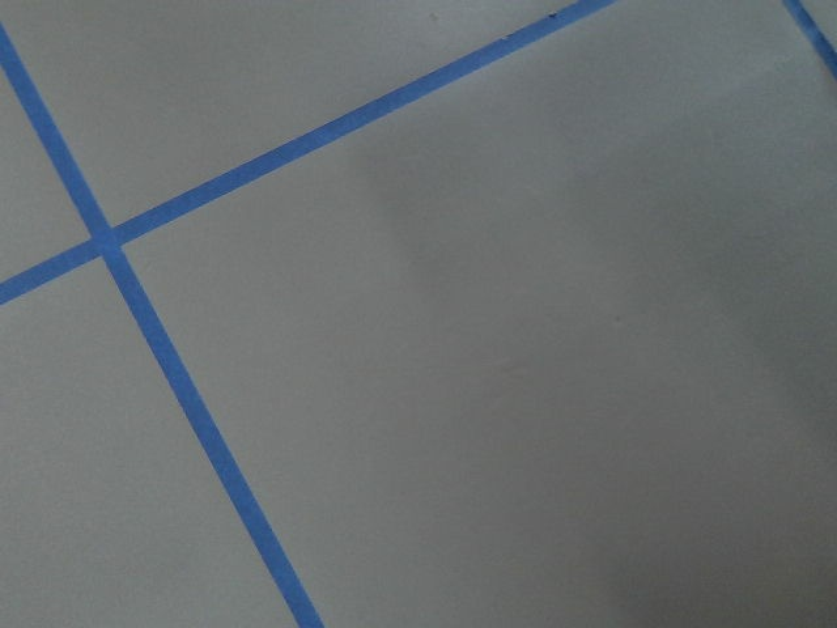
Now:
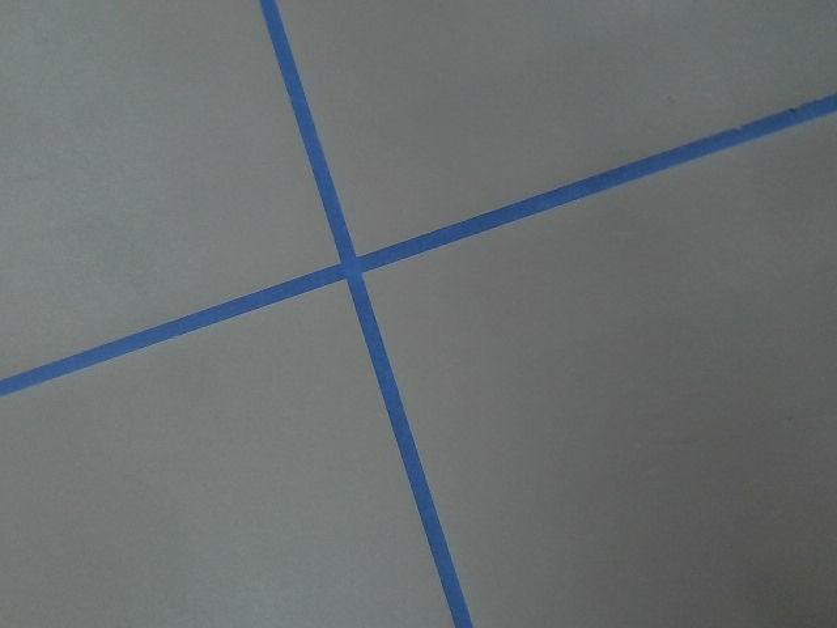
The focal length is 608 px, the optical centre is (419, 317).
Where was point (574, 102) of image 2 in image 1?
[335, 29]
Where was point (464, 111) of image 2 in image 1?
[216, 50]
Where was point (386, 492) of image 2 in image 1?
[195, 504]
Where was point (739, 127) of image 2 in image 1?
[506, 37]
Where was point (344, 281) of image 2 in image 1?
[99, 259]
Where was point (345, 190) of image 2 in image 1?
[85, 153]
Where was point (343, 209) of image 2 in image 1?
[86, 176]
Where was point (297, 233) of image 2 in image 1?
[30, 212]
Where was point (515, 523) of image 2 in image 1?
[359, 502]
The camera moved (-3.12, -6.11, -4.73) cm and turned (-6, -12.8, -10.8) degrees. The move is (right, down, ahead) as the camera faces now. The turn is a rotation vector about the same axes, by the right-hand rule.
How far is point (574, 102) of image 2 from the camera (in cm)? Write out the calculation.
Match in image 1: (335, 29)
Lens distortion: small
With the camera's turn undone = (335, 29) rotated by (6, 12.8, 10.8) degrees = (535, -53)
Disparity in y = -53 - 102 = -155 px
Pixels from centre = -53 - 317 = -370 px
Depth = (focal length * move down - pixels from centre * move ahead) / disparity = (608 * (-6.11) - (-370) * (-4.73)) / (-155) = (-3714.88 - 1750.1) / (-155) = -5464.98 / (-155) = 35.3 cm
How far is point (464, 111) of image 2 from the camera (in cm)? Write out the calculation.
Match in image 1: (216, 50)
Lens distortion: small
With the camera's turn undone = (216, 50) rotated by (6, 12.8, 10.8) degrees = (411, -39)
Disparity in y = -39 - 111 = -150 px
Pixels from centre = -39 - 317 = -356 px
Depth = (focal length * move down - pixels from centre * move ahead) / disparity = (608 * (-6.11) - (-356) * (-4.73)) / (-150) = (-3714.88 - 1683.88) / (-150) = -5398.76 / (-150) = 36.0 cm
